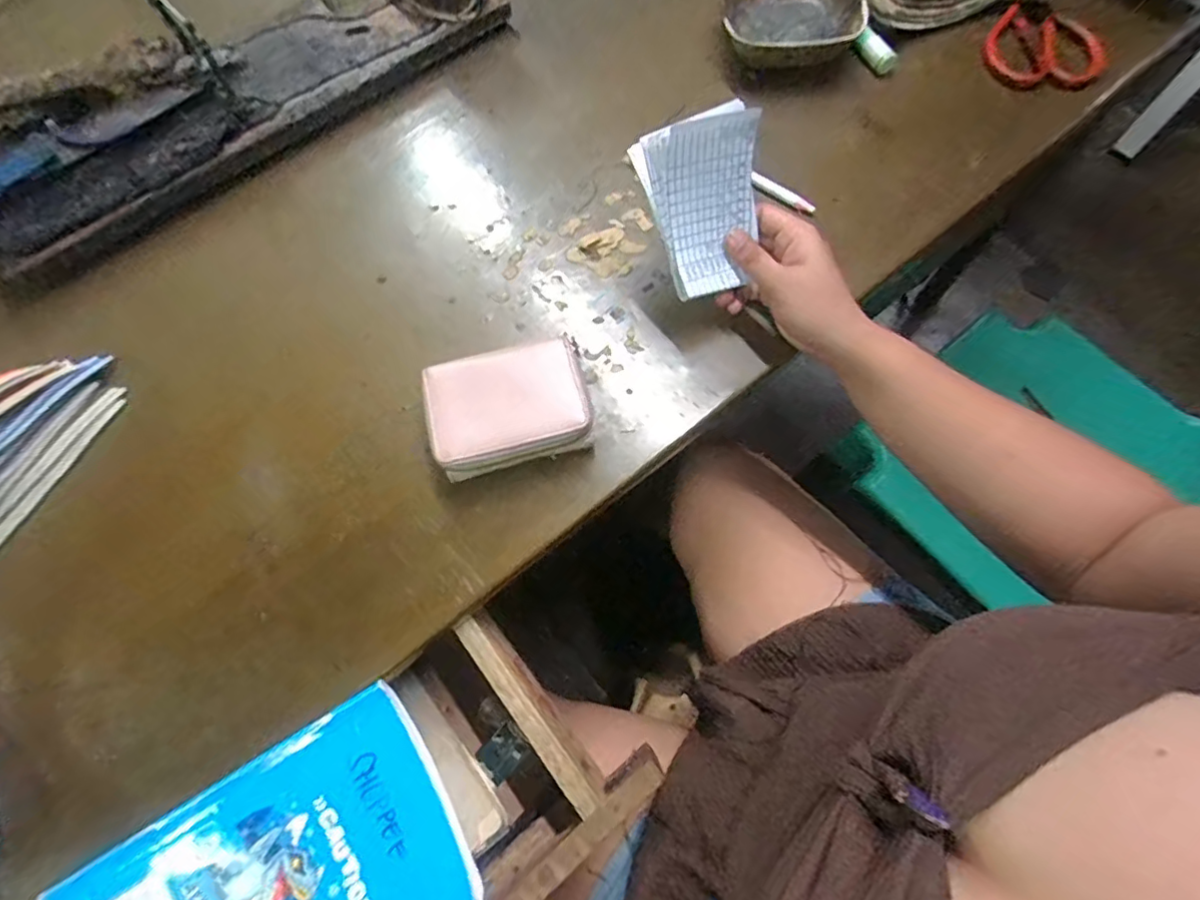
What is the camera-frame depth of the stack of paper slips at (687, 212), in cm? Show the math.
Edges: (696, 115), (696, 299)
Actual span parallel to the image plane ≈ 12.5 cm
Span in the image = 299 - 115 = 184 px
Focal length ≈ 570 px
Distance from the camera = focal length * actual span / span in the image = 570 * 12.5 / 184 = 38.7 cm
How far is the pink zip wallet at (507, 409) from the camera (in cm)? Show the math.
Edges: (426, 429), (584, 387)
Actual span parallel to the image plane ≈ 11.8 cm
Span in the image = sqrt((584 - 426)^2 + (429 - 387)^2) = 163 px
Distance from the camera = focal length * actual span / span in the image = 570 * 11.8 / 163 = 41.3 cm
